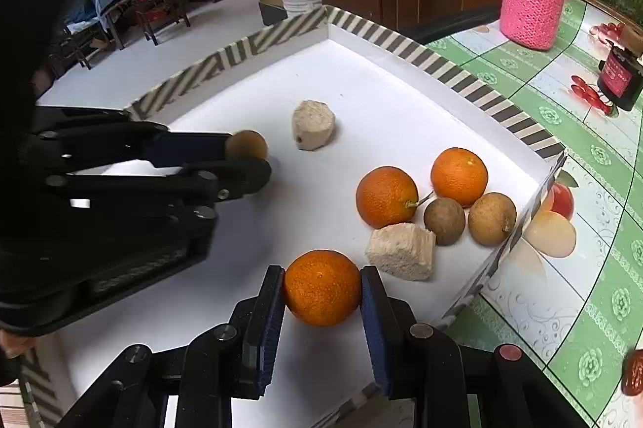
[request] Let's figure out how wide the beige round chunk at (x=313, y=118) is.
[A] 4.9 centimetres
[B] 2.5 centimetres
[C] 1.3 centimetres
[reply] [B] 2.5 centimetres
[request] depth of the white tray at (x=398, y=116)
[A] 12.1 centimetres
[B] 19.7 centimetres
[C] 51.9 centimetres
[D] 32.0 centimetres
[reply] [B] 19.7 centimetres
